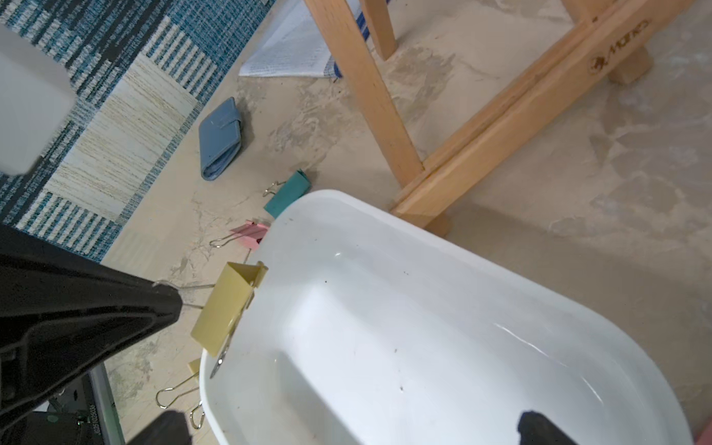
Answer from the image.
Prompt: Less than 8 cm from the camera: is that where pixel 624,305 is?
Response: Nope

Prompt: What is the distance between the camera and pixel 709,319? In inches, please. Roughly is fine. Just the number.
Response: 7

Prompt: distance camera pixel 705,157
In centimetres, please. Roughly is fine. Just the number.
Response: 20

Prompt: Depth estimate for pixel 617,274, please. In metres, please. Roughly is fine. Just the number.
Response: 0.19

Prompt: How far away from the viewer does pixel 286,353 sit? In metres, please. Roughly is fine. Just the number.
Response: 0.28

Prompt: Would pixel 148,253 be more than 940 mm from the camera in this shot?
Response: Nope

